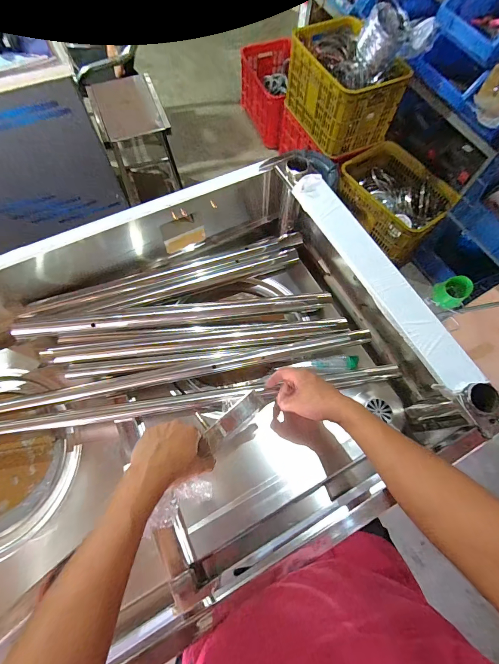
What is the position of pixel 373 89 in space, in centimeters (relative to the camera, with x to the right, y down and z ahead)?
(54.4, -106.6, 136.7)

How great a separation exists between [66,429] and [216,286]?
0.448 meters

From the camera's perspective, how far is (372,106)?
4.690 feet

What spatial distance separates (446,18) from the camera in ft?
3.881

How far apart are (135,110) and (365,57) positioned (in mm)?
971

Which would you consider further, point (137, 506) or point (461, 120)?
point (461, 120)

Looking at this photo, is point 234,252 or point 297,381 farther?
point 234,252

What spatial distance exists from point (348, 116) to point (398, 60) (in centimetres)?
27.4

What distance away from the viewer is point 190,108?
2114 millimetres

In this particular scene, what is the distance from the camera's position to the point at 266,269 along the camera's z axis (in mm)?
790

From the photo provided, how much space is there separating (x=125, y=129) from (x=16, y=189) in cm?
48.9

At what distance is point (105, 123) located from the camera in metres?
1.257

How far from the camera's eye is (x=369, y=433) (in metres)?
0.437

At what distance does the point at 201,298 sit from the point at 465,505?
2.036 ft

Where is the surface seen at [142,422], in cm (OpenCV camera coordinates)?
(-22.0, 18.6, 63.9)

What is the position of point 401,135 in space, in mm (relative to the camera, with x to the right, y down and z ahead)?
(821, -1058, 1682)

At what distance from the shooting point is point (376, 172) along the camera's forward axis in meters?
1.596

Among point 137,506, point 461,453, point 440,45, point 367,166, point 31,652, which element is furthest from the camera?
point 367,166

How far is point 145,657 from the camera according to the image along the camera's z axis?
1.401ft

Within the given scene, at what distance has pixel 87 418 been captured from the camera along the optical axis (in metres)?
0.636

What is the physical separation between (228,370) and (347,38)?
1681 mm

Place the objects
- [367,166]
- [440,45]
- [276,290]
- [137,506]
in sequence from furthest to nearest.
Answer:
1. [367,166]
2. [440,45]
3. [276,290]
4. [137,506]

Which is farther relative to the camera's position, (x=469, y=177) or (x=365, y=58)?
(x=469, y=177)
